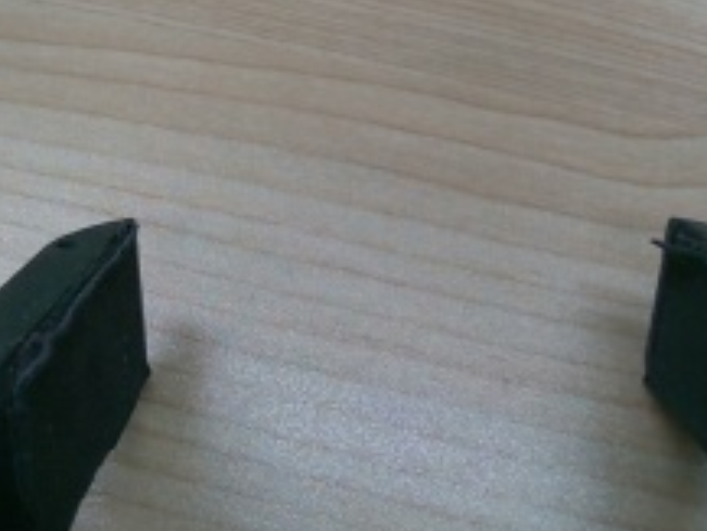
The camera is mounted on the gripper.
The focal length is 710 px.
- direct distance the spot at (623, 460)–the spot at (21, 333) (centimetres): 8.0
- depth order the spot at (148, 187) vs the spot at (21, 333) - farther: spot at (148, 187)
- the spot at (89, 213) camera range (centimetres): 11.9
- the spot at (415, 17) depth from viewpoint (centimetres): 13.6
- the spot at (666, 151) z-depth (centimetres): 12.2
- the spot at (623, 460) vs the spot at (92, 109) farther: spot at (92, 109)
